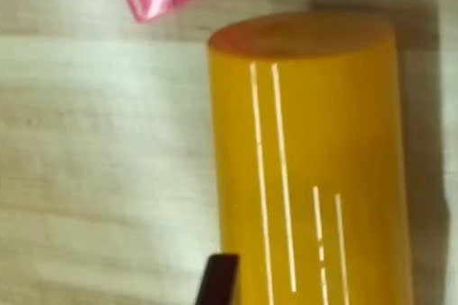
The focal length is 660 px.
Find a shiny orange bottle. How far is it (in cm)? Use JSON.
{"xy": [304, 66], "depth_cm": 20.5}
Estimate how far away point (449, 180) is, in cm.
28.8
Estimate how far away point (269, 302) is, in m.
0.233
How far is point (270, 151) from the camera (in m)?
0.216
